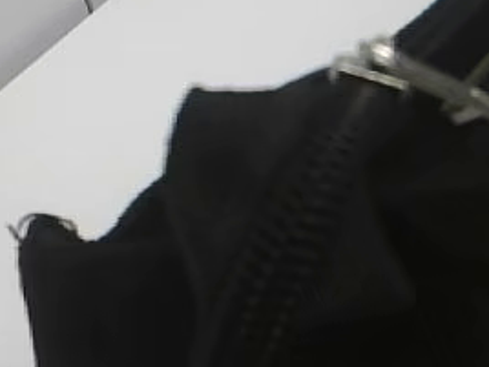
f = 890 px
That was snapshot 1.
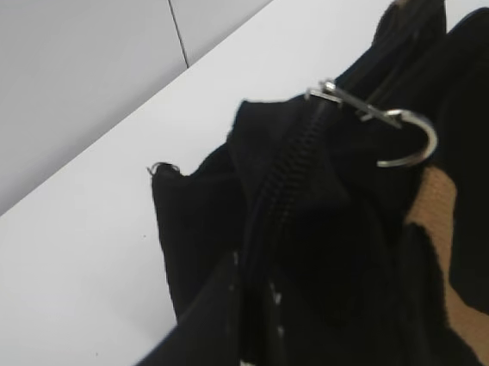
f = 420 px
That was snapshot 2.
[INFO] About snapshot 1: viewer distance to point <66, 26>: 20.7 in
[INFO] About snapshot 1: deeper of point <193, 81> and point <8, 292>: Point <193, 81>
